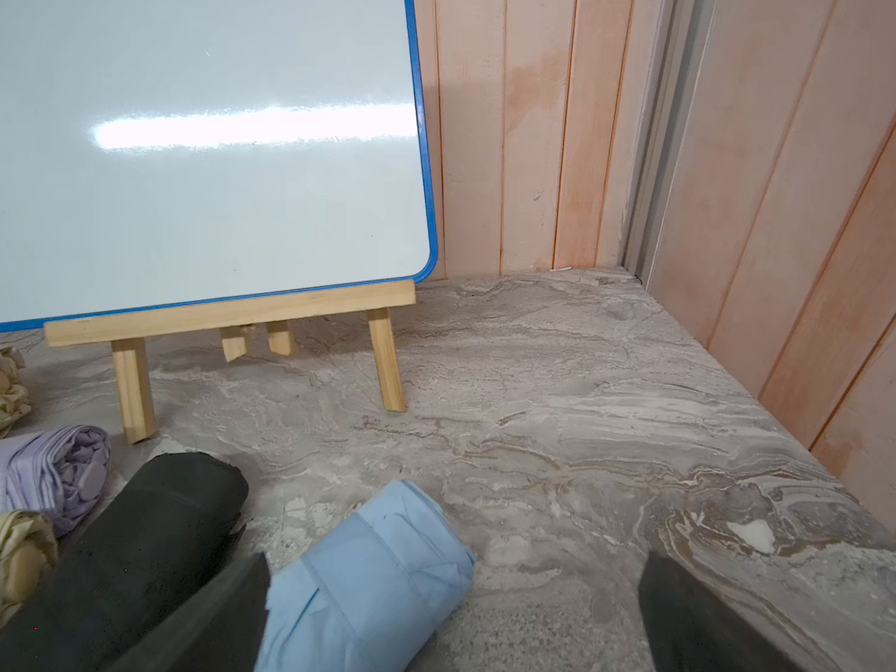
> depth of the wooden easel
Measure in mm.
approx. 247 mm
> is the wooden easel more right than the gripper fingers
Answer yes or no.
no
